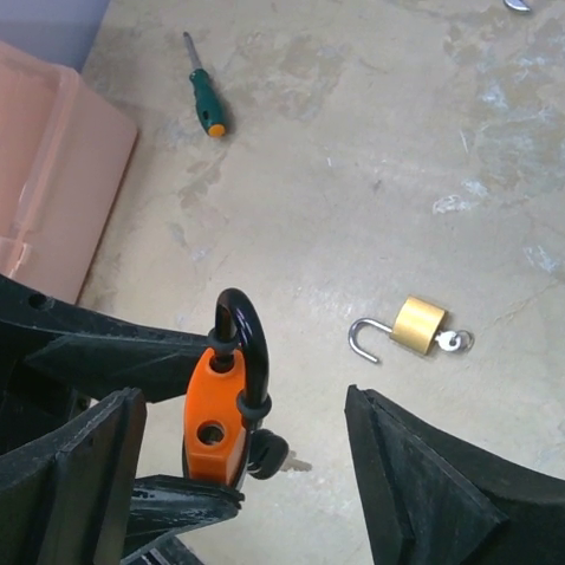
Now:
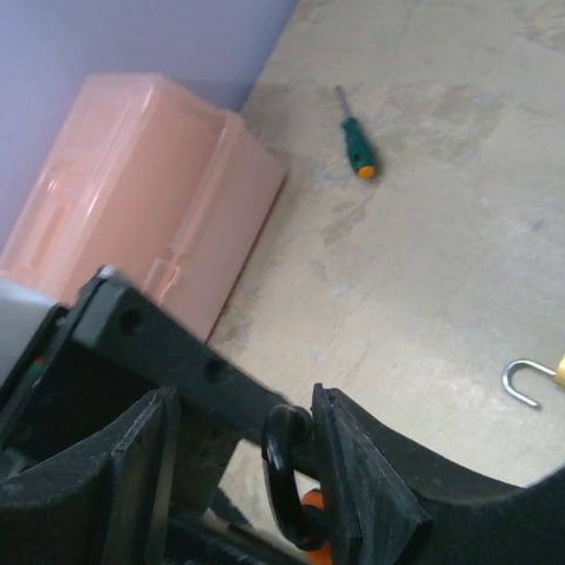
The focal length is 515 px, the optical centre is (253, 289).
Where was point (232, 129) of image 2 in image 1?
[69, 85]
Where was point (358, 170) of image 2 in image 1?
[209, 129]
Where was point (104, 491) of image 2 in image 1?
on the gripper
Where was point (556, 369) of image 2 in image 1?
[392, 326]
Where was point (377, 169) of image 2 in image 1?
[228, 127]
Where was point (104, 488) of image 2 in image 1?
on the gripper
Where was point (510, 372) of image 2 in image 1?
[354, 331]
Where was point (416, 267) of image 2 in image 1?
[269, 230]
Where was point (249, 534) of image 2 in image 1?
moved
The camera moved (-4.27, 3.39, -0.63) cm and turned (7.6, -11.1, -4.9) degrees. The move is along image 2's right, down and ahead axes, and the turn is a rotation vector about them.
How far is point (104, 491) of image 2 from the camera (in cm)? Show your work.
In image 1: it moves with the camera, so can't triangulate
Depth ~ 7.6 cm
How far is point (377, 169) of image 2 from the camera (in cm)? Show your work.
In image 1: (228, 127)
Lens distortion: small
Corrected for the turn = (228, 127) rotated by (-7.6, 11.1, 4.9) degrees = (338, 201)
Disparity in x = 338 - 377 = -39 px
Pixels from centre = 338 - 253 = 85 px
Depth = (focal length * move right - pixels from centre * move ahead) / disparity = (515 * (-4.27) - 85 * (-0.63)) / (-39) = (-2199.05 - (-53.55)) / (-39) = -2145.5 / (-39) = 55.0 cm
